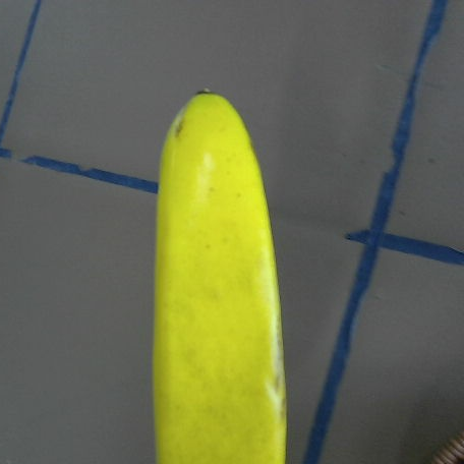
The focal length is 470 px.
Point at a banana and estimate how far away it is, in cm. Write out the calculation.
Location: (219, 394)
Edges: (156, 289), (277, 289)
Apparent span = 277 - 156 = 121 px
True span ≈ 3.4 cm
Depth = focal length · true span / apparent span = 470 · 3.4 / 121 = 13.2 cm
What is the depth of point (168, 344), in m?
0.128
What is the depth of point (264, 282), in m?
0.130
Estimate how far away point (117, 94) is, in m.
0.445
